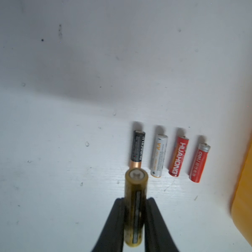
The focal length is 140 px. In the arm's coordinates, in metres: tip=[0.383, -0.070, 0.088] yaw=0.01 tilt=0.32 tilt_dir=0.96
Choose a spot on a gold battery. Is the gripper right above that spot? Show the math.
Gold battery: pixel (136, 190)
Going straight down, the gripper lands at: (135, 203)
Offset right in the picture ≈ -0.002 m
Offset up in the picture ≈ 0.019 m
Picture right, in the arm's axes = (cos(yaw), sin(yaw)) = (cos(0.01), sin(0.01)) = (1.000, 0.010)
Picture up, in the arm's axes = (-sin(yaw), cos(yaw)) = (-0.010, 1.000)
Move = offset right * picture right + offset up * picture up = -0.002 * (1.000, 0.010) + 0.019 * (-0.010, 1.000) = (-0.002, 0.019) m
New position = tip + move = (0.383, -0.070) + (-0.002, 0.019) = (0.381, -0.051) m
Distance to move = sqrt((-0.002)^2 + 0.019^2) = 0.019 m
Lined up (within 0.02 m)? 0.019 < 0.02, so yes
